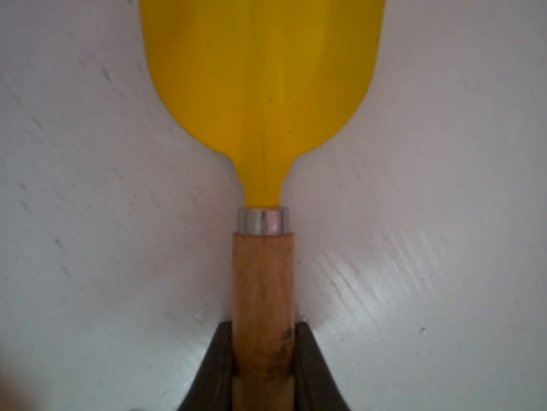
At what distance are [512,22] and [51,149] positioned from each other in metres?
0.170

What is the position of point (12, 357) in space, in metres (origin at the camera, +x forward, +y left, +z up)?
(0.094, 0.110, -0.060)

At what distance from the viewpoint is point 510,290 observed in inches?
3.93

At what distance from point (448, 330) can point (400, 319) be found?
22 mm

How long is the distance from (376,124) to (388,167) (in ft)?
0.053

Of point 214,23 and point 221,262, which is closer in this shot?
point 214,23

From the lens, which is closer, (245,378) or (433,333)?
(245,378)

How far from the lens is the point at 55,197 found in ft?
0.279

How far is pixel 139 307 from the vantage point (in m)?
0.095

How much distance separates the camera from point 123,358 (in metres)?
0.098

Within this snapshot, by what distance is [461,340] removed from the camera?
0.339 ft

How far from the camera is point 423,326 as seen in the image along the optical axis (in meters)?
0.102

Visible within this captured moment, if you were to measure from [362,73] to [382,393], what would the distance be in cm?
12.7

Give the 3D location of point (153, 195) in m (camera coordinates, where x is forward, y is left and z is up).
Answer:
(0.087, 0.046, 0.004)

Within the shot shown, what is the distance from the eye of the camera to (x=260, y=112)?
0.076 m

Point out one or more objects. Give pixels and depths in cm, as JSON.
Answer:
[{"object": "small yellow shovel", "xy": [262, 89], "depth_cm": 7.5}]

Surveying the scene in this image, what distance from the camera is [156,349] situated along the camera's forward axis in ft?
0.324
